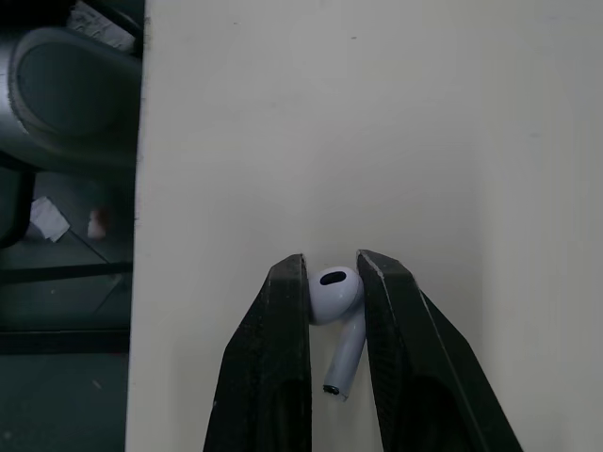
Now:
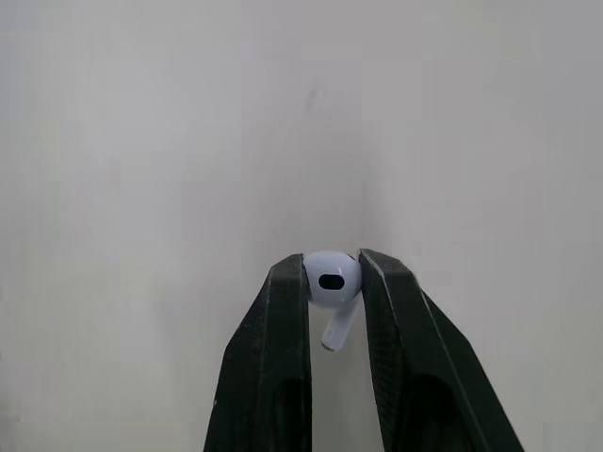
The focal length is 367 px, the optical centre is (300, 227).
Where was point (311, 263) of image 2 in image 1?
moved
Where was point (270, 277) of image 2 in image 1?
on the gripper
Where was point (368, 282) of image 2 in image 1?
on the gripper
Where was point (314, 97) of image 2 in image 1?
out of view
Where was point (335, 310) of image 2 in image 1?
on the gripper
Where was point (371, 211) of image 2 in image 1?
out of view
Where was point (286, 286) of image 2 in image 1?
on the gripper
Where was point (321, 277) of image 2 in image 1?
moved
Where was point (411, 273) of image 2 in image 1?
on the gripper
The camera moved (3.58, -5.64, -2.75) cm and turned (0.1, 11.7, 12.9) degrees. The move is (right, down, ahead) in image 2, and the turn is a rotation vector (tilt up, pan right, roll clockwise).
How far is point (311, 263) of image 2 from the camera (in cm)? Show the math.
In image 1: it moved, so can't triangulate
Estimated depth ≈ 9.6 cm
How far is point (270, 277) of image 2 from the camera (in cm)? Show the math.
In image 1: it moves with the camera, so can't triangulate
Estimated depth ≈ 8.1 cm
